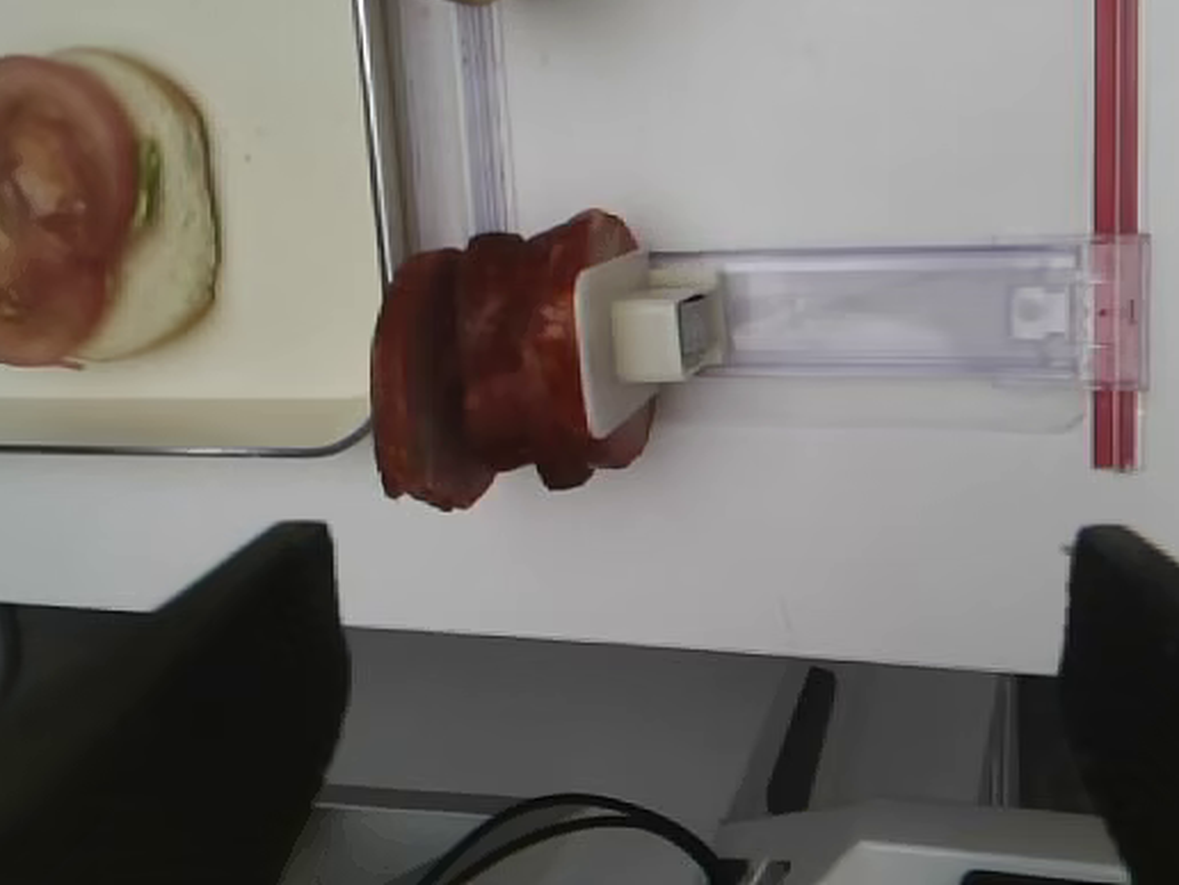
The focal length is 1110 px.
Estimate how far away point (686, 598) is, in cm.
31.5
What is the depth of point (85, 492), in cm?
35.6
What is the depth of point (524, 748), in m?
0.557
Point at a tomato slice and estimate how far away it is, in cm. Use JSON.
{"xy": [51, 140], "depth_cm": 30.7}
